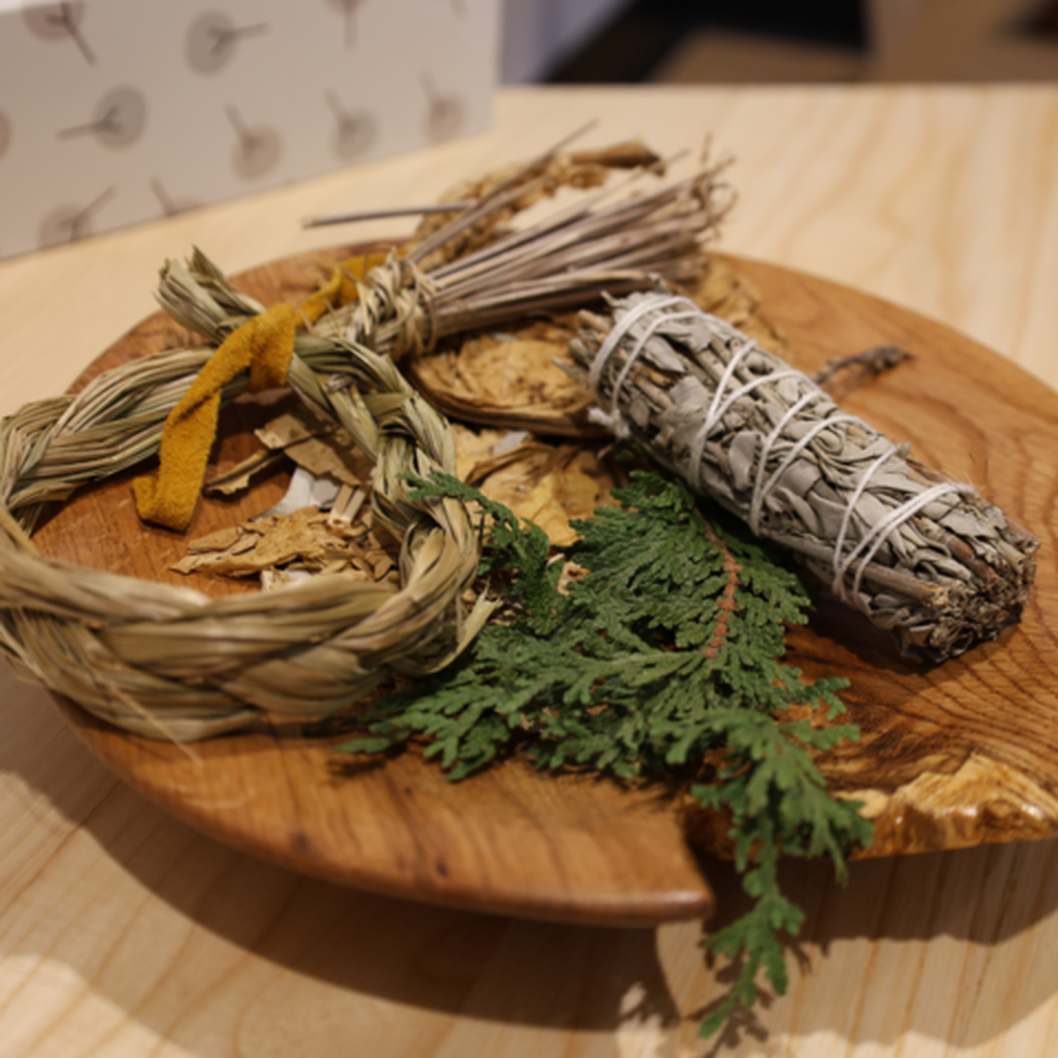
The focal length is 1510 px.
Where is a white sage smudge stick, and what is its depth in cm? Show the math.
Pixel: (807, 474)
Endpoints: (583, 316), (1015, 620)
Span in the image = √((1015 - 583)² + (620 - 316)²) = 528 px
Physical span ≈ 11.8 cm
Distance from the camera = focal length × physical span / span in the image = 1510 × 11.8 / 528 = 33.7 cm
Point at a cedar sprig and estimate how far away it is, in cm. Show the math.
Pixel: (651, 691)
Endpoints: (417, 483), (840, 858)
Span in the image = √((840 - 417)² + (858 - 483)²) = 565 px
Physical span ≈ 11.8 cm
Distance from the camera = focal length × physical span / span in the image = 1510 × 11.8 / 565 = 31.5 cm
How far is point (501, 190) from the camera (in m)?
0.419
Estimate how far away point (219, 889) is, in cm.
32.4
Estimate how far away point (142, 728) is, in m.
0.296
